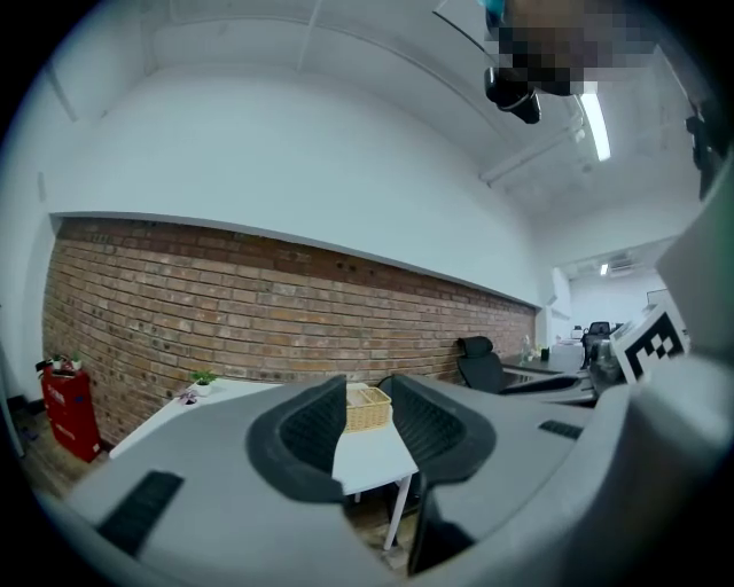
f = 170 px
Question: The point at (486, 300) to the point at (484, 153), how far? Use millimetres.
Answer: 1796

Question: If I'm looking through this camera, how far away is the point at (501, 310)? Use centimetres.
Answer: 157.7

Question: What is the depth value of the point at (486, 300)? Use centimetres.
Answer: 145.8

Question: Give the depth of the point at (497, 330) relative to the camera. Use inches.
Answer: 58.8

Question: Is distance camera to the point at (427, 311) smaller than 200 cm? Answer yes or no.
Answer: Yes

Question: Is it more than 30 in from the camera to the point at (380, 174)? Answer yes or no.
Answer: Yes

